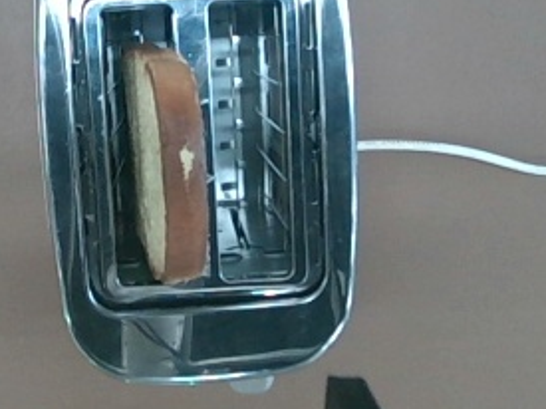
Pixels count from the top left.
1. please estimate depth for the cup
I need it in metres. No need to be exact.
cup not visible
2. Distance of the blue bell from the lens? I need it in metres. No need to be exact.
blue bell not found
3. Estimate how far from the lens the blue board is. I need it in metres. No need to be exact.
not found
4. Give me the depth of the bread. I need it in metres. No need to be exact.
0.32 metres
